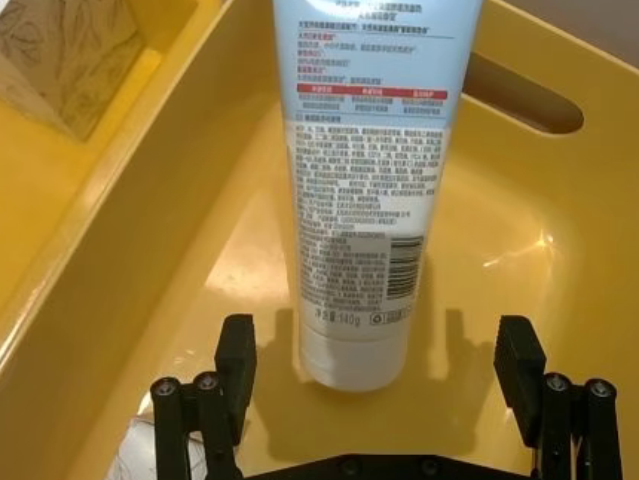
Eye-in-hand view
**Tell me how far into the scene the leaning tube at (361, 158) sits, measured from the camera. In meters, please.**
0.178 m

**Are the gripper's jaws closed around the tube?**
No, the jaws are open and not holding it.

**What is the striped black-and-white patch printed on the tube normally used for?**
Scanning to identify the product

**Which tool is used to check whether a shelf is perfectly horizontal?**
A spirit level

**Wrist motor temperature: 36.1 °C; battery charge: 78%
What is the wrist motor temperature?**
36.1 °C

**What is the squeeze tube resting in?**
The squeeze tube is in a yellow plastic bin.

